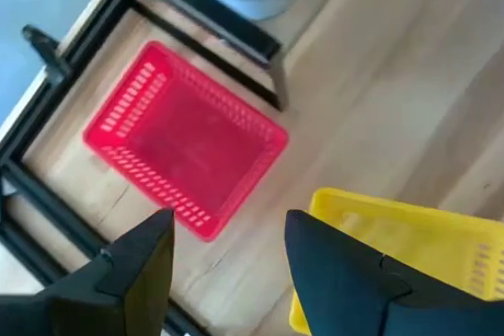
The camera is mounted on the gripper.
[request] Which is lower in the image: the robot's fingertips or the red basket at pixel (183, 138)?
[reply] The robot's fingertips are lower in the image.
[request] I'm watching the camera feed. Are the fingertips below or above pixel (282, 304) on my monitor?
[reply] In the picture, the fingertips are above pixel (282, 304).
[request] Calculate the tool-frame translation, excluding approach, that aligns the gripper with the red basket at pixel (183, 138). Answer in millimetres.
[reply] Move the gripper 32 millimetres to the left and 43 millimetres down.
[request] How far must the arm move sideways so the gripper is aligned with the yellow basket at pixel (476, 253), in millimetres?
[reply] Should be 217 millimetres to the right.
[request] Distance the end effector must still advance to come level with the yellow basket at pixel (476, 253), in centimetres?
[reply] 16 centimetres forward.
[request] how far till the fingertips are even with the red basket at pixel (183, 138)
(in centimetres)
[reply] 25 centimetres ahead.
